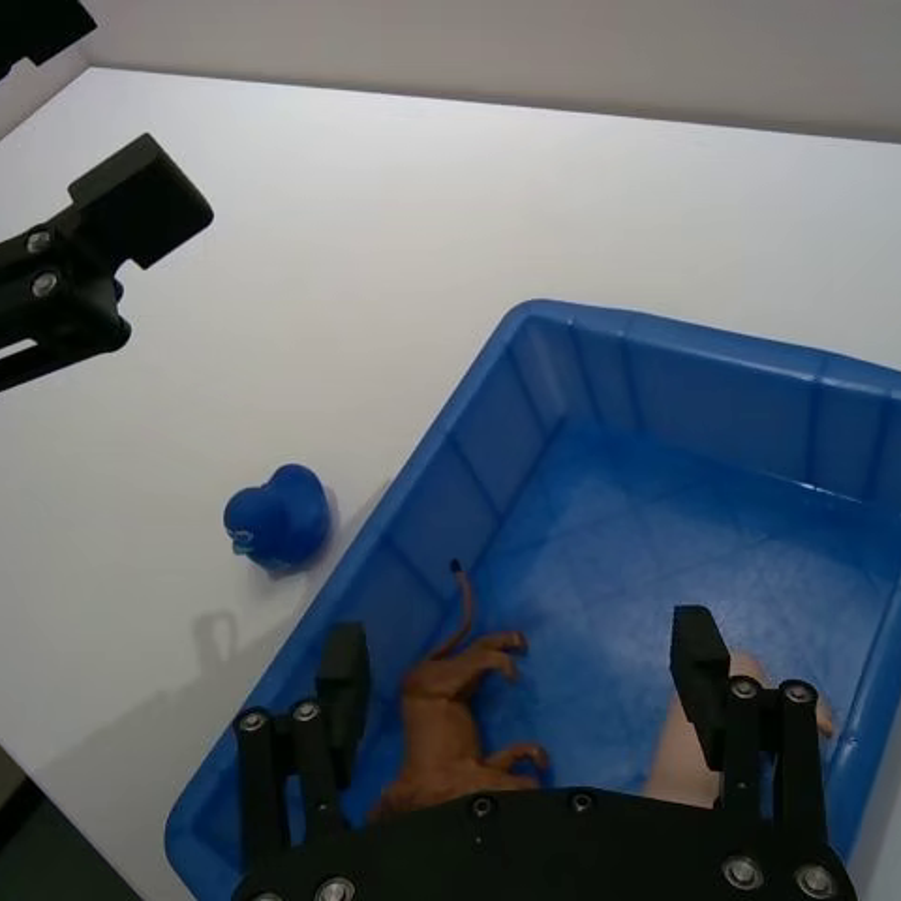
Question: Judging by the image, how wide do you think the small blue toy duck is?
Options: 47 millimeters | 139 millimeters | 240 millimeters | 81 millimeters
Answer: 47 millimeters

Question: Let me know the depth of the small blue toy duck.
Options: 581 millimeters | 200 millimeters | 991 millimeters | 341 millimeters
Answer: 341 millimeters

